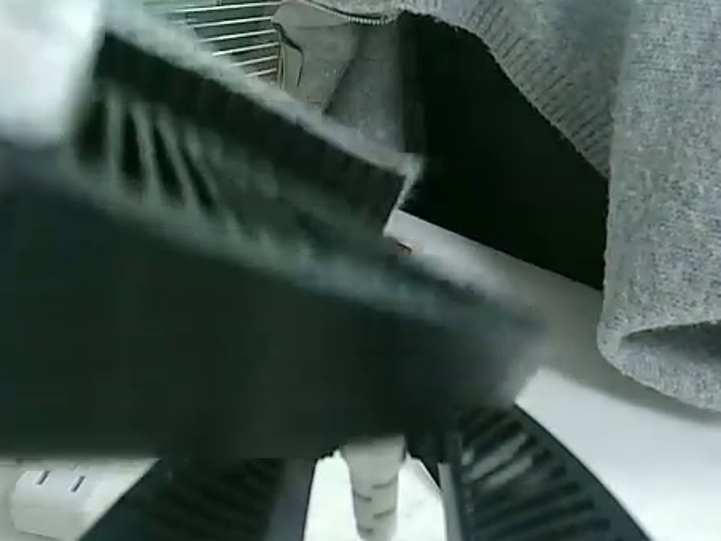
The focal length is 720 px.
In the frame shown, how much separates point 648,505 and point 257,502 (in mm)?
278

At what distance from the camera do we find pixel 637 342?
1.110 feet

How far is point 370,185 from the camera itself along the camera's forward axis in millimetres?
124

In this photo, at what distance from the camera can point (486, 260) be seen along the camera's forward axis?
0.496 m

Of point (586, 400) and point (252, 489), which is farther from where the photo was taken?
point (586, 400)

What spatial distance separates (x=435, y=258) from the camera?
488 mm

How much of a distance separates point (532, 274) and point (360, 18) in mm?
202

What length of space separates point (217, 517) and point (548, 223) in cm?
42.2

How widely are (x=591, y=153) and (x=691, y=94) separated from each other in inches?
3.93

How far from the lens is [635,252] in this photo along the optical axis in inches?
12.58

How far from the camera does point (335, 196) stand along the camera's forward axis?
0.121 m

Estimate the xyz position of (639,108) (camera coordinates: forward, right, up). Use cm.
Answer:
(31.9, 12.5, 7.2)

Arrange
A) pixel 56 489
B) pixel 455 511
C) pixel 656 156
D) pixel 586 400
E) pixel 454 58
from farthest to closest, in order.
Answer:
1. pixel 454 58
2. pixel 586 400
3. pixel 656 156
4. pixel 56 489
5. pixel 455 511

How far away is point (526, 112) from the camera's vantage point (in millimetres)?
447

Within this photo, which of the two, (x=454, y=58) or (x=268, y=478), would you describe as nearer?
(x=268, y=478)

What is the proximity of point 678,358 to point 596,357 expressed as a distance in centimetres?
7.3

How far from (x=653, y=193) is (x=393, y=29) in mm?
217

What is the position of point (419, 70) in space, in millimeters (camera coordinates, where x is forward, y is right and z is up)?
(488, 40, 136)

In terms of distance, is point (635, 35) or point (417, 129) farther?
point (417, 129)

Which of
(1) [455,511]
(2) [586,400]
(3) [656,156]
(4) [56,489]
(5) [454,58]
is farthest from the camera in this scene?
(5) [454,58]

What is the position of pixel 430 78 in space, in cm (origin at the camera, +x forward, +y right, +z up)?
(48.7, 4.8, 13.1)

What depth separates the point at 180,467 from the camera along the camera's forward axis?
98 mm

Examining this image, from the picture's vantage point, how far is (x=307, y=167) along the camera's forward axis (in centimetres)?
11.8
